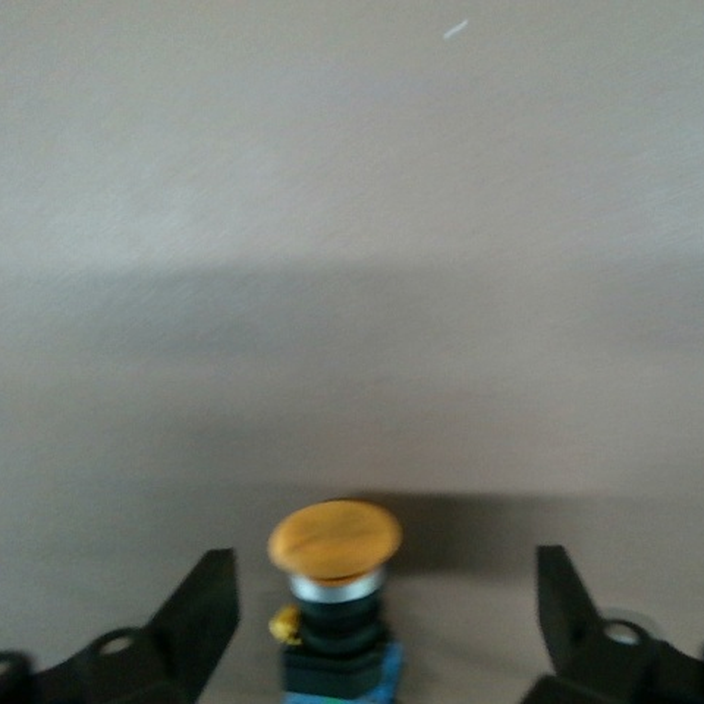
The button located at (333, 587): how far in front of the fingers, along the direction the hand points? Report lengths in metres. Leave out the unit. 0.005
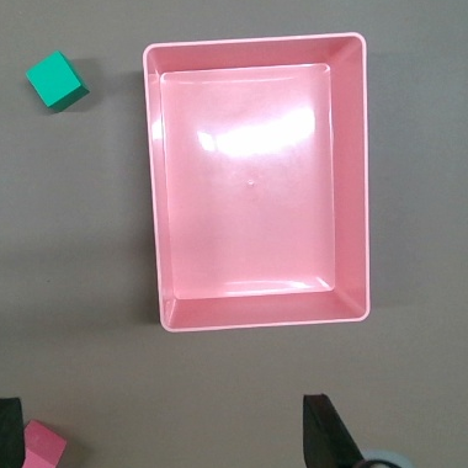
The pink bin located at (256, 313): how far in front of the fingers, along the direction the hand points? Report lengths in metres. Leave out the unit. 0.413
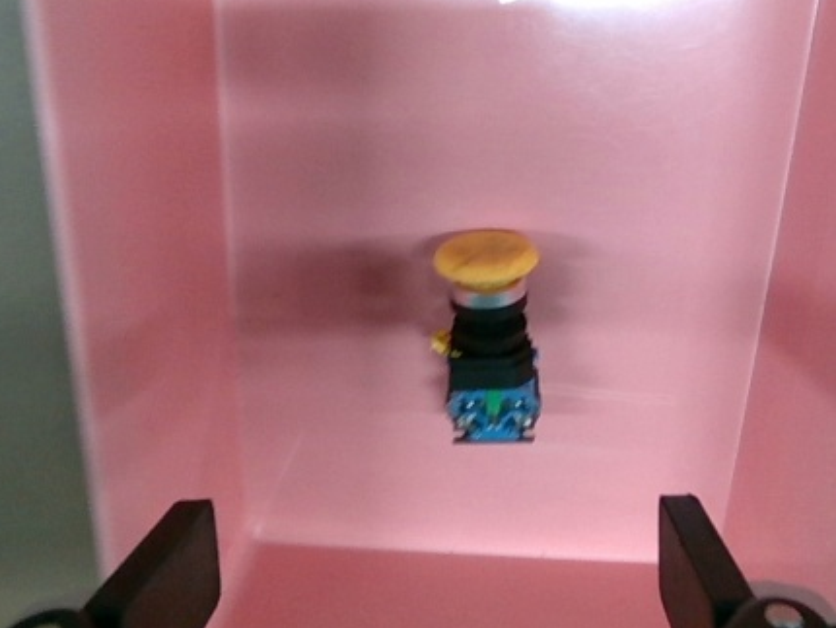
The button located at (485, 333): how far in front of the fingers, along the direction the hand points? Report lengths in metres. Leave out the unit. 0.124
